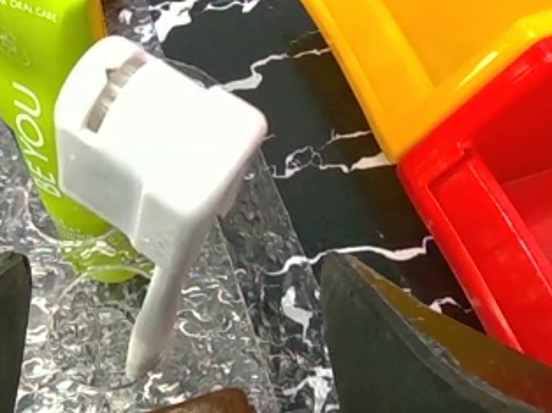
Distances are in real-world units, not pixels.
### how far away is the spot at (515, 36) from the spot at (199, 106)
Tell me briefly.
About 18.0 centimeters, straight-line.

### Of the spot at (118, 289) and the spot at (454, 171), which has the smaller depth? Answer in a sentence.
That's the spot at (118, 289).

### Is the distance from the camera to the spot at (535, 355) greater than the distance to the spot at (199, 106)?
yes

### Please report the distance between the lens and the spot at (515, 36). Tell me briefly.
Approximately 22.8 centimeters.

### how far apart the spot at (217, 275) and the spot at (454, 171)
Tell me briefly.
9.7 centimeters

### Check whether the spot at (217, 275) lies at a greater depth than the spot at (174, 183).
yes

